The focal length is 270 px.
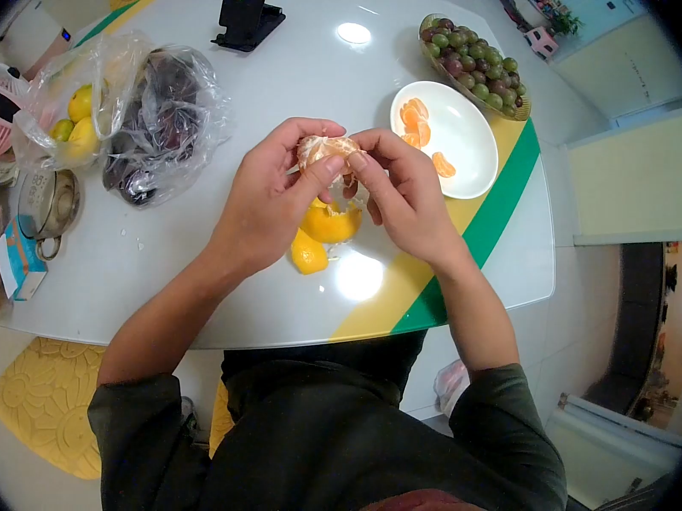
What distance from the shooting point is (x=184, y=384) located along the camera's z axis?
879 millimetres

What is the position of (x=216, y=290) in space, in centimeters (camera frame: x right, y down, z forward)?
(-9.2, 2.6, 17.9)

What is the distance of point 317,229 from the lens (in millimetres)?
267

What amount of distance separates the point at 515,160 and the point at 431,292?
0.963 ft

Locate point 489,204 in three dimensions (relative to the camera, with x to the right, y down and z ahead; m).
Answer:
(0.229, -0.079, 0.356)

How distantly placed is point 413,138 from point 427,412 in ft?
4.325

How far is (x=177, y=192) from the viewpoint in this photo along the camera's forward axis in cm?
25.3

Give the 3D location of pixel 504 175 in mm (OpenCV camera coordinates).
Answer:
(275, -135, 366)

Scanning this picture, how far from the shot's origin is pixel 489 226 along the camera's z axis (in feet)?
1.167

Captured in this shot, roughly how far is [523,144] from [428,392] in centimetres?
116.0

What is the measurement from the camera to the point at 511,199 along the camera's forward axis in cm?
36.6

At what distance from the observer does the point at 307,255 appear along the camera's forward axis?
0.278 meters

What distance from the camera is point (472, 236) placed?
350mm

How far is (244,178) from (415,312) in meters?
0.258

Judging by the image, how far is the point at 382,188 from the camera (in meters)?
0.206

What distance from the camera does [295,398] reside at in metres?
0.343
